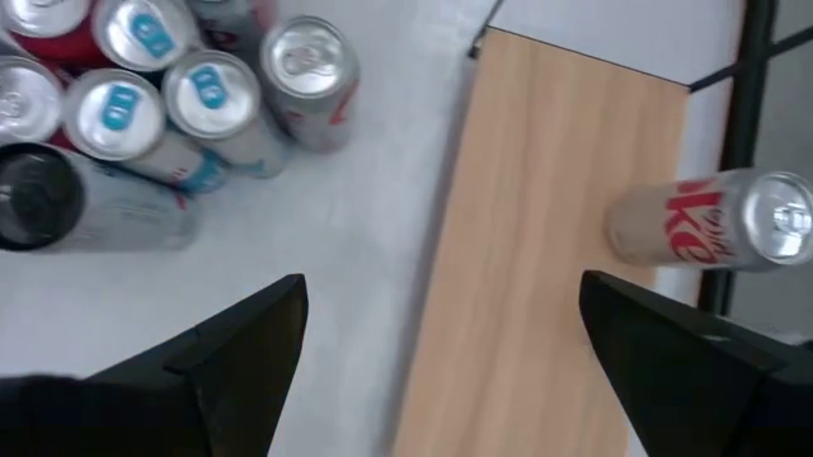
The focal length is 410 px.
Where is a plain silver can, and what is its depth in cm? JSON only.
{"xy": [216, 108], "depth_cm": 23.9}
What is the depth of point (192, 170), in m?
0.29
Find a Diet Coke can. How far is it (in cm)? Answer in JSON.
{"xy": [78, 205], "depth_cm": 21.0}
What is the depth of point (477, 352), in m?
0.34
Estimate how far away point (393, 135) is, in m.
0.39
